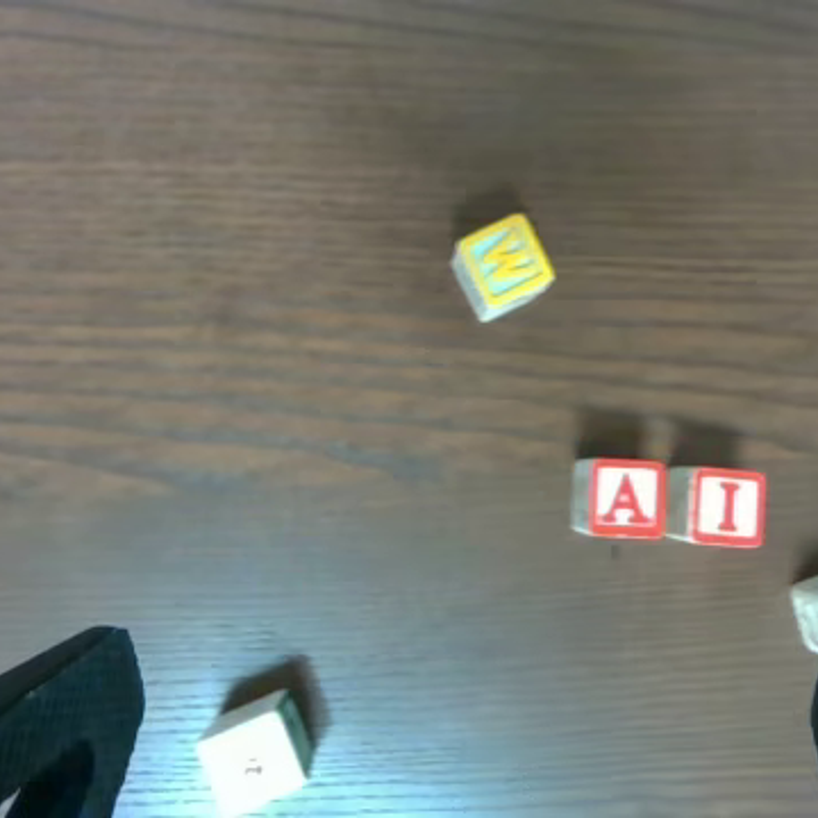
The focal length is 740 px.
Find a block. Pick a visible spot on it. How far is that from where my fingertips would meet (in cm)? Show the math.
Where the fingertips would meet: pixel (464, 671), depth ≈ 9.5 cm
Block: pixel (503, 269), depth ≈ 29.1 cm
Ahead = object depth - fingertip depth = 29.1 - 9.5 = 19.6 cm
Right of the fingertips ≈ 1.3 cm
Down from the fingertips ≈ -8.9 cm
Distance = sqrt(ahead^2 + right^2 + down^2) = sqrt(19.6^2 + 1.3^2 + (-8.9)^2) = 21.6 cm
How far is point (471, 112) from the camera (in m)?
0.326
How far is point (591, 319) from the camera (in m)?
0.323
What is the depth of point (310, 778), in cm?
29.6
